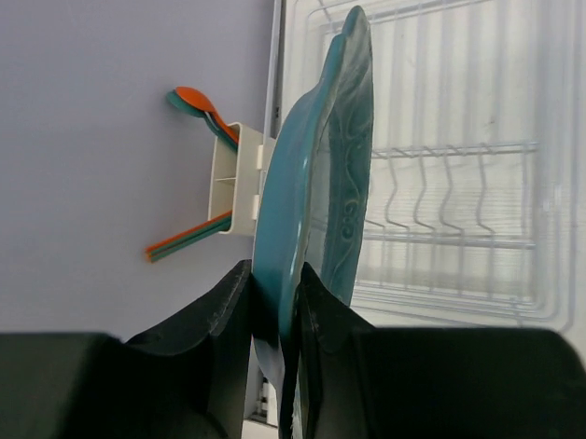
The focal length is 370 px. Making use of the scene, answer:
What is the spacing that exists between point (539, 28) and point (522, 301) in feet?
1.030

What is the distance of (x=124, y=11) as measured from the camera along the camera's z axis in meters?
0.357

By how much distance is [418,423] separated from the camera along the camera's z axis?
2.9cm

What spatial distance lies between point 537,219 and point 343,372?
452 millimetres

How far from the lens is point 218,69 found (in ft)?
1.601

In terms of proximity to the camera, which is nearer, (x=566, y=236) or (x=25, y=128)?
(x=25, y=128)

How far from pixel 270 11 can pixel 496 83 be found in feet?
1.240

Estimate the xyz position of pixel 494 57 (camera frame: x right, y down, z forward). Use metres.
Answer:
(0.243, -0.196, 0.442)

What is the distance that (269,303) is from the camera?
0.120 metres

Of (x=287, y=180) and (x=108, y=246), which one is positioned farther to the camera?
(x=108, y=246)

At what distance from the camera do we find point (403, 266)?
463 mm

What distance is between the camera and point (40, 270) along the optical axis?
0.947 feet

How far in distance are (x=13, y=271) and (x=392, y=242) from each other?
0.396 m

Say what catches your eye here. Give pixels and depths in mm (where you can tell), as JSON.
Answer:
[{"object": "scalloped teal plate", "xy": [316, 173]}, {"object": "small cream utensil caddy", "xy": [232, 187], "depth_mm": 451}]

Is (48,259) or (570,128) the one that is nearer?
(48,259)

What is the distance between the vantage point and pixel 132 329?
0.366m

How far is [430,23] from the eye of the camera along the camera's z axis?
0.482m

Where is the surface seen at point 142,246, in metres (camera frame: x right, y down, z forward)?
(-0.156, 0.028, 0.375)
